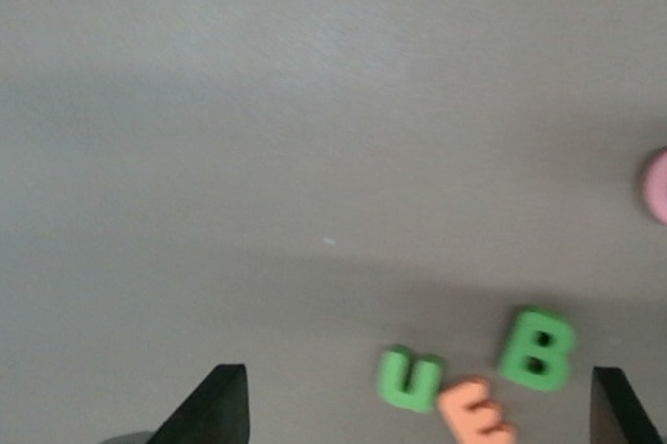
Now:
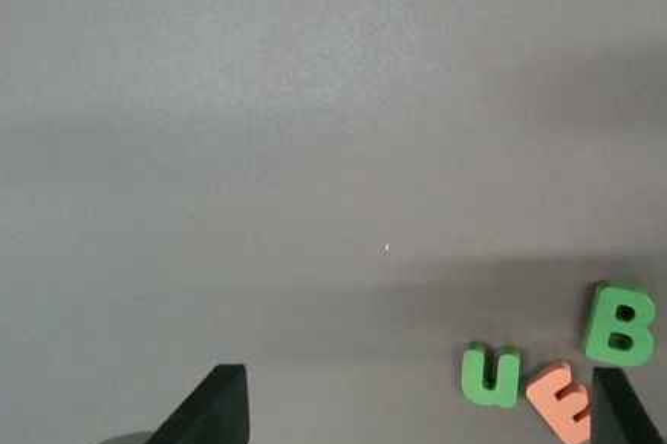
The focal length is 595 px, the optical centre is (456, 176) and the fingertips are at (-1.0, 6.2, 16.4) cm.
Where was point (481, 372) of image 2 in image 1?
[400, 375]
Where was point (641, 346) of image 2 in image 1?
[555, 373]
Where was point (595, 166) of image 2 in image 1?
[537, 195]
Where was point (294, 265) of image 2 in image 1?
[238, 245]
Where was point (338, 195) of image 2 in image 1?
[290, 184]
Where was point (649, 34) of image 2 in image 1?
[605, 79]
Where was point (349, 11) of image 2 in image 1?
[327, 10]
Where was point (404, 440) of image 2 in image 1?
[317, 430]
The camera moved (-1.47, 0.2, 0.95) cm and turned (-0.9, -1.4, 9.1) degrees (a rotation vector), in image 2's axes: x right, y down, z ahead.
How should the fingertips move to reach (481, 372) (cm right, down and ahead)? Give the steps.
In image 1: (400, 375)
Lens distortion: small
Corrected for the turn = (400, 375) rotated by (0.9, 1.4, -9.1) degrees = (446, 370)
Shift in x = 446 - 481 = -35 px
Pixels from centre = 446 - 456 = -10 px
Depth = (focal length × move right - pixels from centre × move ahead) / shift = (595 × (-1.47) - (-10) × 0.95) / (-35) = (-874.65 - (-9.5)) / (-35) = -865.15 / (-35) = 24.7 cm
Right of the camera = (x - centre x) × depth / focal length = (481 - 456) × 24.7 / 595 = 1.0 cm
Down from the camera = (y - centre y) × depth / focal length = (372 - 176) × 24.7 / 595 = 8.1 cm
Offset = (right, down, depth) - fingertips = (1.0, 8.1, 24.7) - (-1.0, 6.2, 16.4) = (2.0, 1.9, 8.3) cm
Between the fingers? no
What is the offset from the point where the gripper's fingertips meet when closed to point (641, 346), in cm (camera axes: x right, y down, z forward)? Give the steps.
In image 1: (555, 373)
Lens distortion: small
Corrected for the turn = (555, 373) rotated by (0.9, 1.4, -9.1) degrees = (599, 344)
Shift in x = 599 - 641 = -42 px
Pixels from centre = 599 - 456 = 143 px
Depth = (focal length × move right - pixels from centre × move ahead) / shift = (595 × (-1.47) - 143 × 0.95) / (-42) = (-874.65 - 135.85) / (-42) = -1010.5 / (-42) = 24.1 cm
Right of the camera = (x - centre x) × depth / focal length = (641 - 456) × 24.1 / 595 = 7.5 cm
Down from the camera = (y - centre y) × depth / focal length = (346 - 176) × 24.1 / 595 = 6.9 cm
Offset = (right, down, depth) - fingertips = (7.5, 6.9, 24.1) - (-1.0, 6.2, 16.4) = (8.5, 0.7, 7.7) cm
Between the fingers? no
